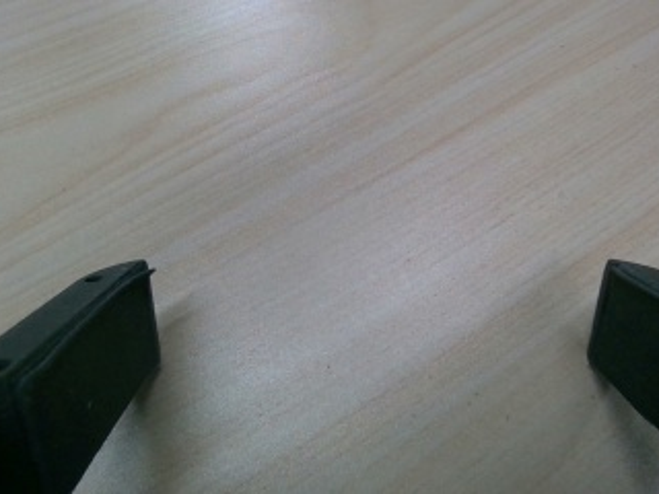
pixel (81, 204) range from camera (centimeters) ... 12
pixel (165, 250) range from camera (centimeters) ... 12
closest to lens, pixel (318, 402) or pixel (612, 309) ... pixel (612, 309)
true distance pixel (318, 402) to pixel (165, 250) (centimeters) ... 5
